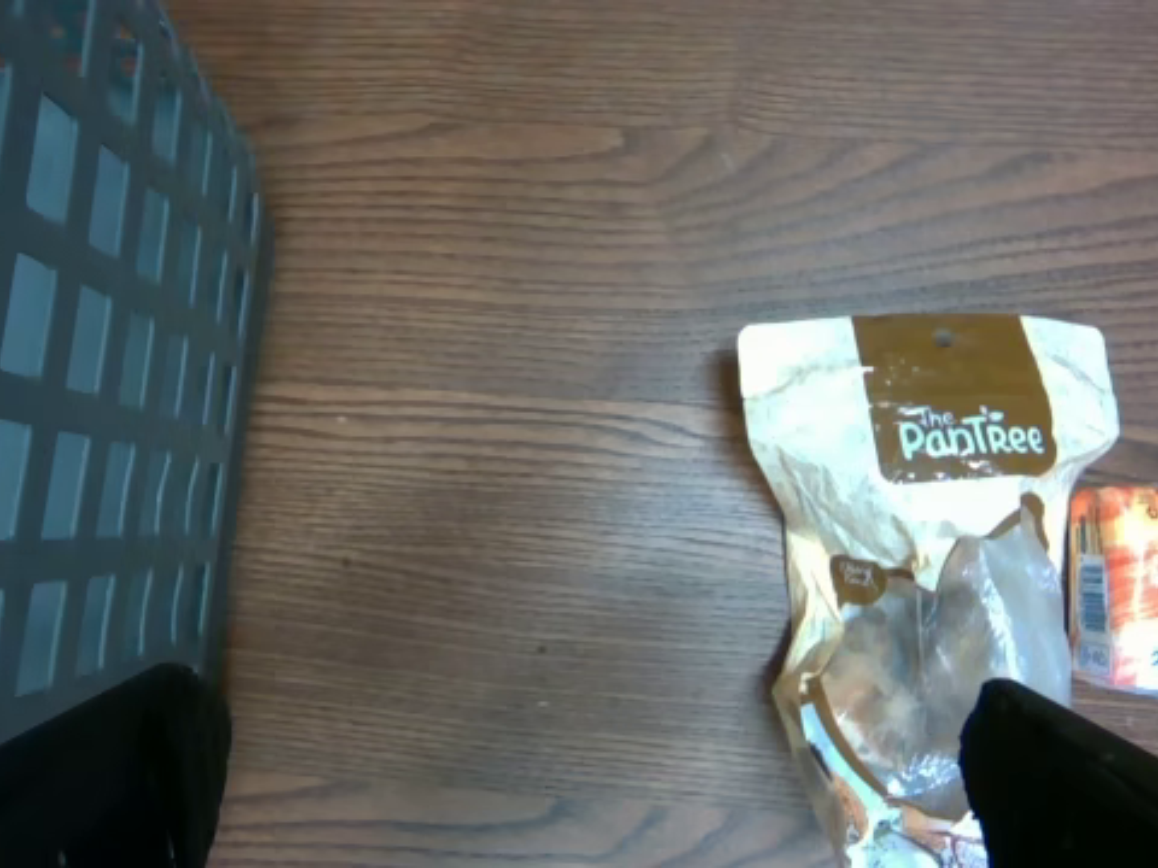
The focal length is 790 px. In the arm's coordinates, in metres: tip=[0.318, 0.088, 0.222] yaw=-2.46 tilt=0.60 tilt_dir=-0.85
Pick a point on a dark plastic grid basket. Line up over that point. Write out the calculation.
Dark plastic grid basket: pixel (44, 232)
Where the gripper would land: (600, 598)
Error right in the picture ≈ -0.124 m
Error up in the picture ≈ 0.090 m
Picture right, in the arm's axes = (cos(yaw), sin(yaw)) = (cos(-2.46), sin(-2.46)) = (-0.777, -0.630)
Picture up, in the arm's axes = (-sin(yaw), cos(yaw)) = (0.630, -0.777)
Move = error right × picture right + error up × picture up = -0.124 × (-0.777, -0.630) + 0.090 × (0.630, -0.777) = (0.153, 0.008) m
New position = tip + move = (0.318, 0.088) + (0.153, 0.008) = (0.471, 0.096) m
Distance to move = √(0.153² + 0.008²) = 0.153 m
Lined up to begin with (within 0.02 m)? 0.153 ≥ 0.02, so no
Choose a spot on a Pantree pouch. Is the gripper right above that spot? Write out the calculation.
Pantree pouch: pixel (930, 420)
Where the gripper would land: (600, 598)
Error right in the picture ≈ 0.120 m
Error up in the picture ≈ 0.066 m
Picture right, in the arm's axes = (cos(yaw), sin(yaw)) = (cos(-2.46), sin(-2.46)) = (-0.777, -0.630)
Picture up, in the arm's axes = (-sin(yaw), cos(yaw)) = (0.630, -0.777)
Move = error right × picture right + error up × picture up = 0.120 × (-0.777, -0.630) + 0.066 × (0.630, -0.777) = (-0.052, -0.127) m
New position = tip + move = (0.318, 0.088) + (-0.052, -0.127) = (0.266, -0.039) m
Distance to move = √((-0.052)² + (-0.127)²) = 0.137 m
Lined up (within 0.02 m)? 0.137 ≥ 0.02, so no
